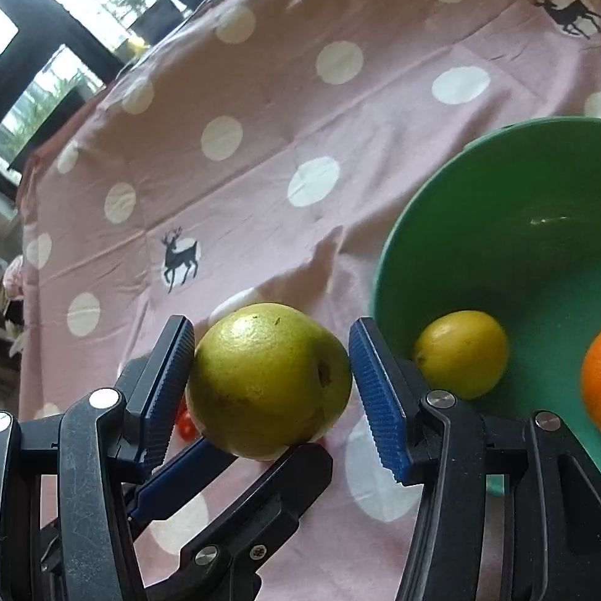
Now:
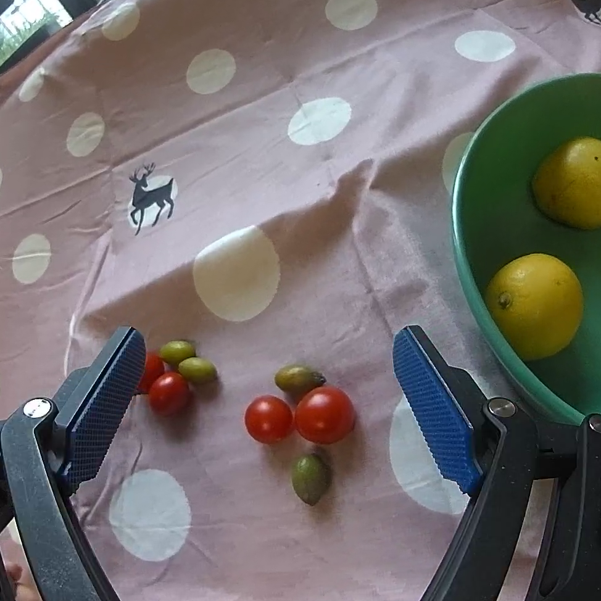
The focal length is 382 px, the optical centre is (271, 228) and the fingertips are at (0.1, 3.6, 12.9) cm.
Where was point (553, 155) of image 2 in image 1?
[496, 208]
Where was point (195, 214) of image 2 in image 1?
[216, 273]
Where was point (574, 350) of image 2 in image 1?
[510, 391]
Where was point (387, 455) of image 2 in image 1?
[344, 472]
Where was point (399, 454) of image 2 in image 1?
[353, 471]
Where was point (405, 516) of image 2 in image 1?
[356, 521]
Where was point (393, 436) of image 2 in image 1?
[348, 457]
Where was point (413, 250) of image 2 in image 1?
[366, 307]
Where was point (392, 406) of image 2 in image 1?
[348, 433]
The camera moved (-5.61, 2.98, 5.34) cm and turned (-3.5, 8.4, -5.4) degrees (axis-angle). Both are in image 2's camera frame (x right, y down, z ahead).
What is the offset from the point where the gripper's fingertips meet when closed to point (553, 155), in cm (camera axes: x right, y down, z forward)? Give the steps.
Match in image 1: (496, 208)
Lens distortion: too large to triangulate
Depth ~ 17.8 cm
Right of the camera ~ 16.7 cm
Down from the camera ~ -4.3 cm
From the fingertips = (right, down, depth) - fingertips = (16.7, -4.3, 17.8) - (0.1, 3.6, 12.9) = (16.6, -7.9, 4.9) cm
Would the fingertips close on that exact spot? no
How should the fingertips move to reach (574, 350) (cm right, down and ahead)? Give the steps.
Match in image 1: (510, 391)
Lens distortion: too large to triangulate
Depth ~ 14.5 cm
Right of the camera ~ 15.9 cm
Down from the camera ~ 6.4 cm
From the fingertips = (right, down, depth) - fingertips = (15.9, 6.4, 14.5) - (0.1, 3.6, 12.9) = (15.8, 2.8, 1.6) cm
Would the fingertips close on that exact spot? no
